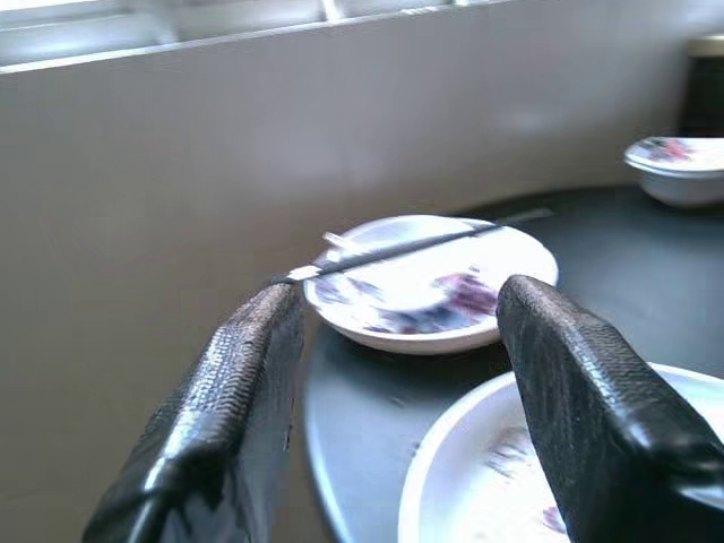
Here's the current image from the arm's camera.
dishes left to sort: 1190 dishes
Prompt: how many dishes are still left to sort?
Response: there are 1190 dishes left to sort.

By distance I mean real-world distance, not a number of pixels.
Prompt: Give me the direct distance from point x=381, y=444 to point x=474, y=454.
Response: 0.06 metres

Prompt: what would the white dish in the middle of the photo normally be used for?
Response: it's normally used for holding or serving food.

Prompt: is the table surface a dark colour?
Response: yes, the table surface is dark.

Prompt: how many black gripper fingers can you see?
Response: two fingers

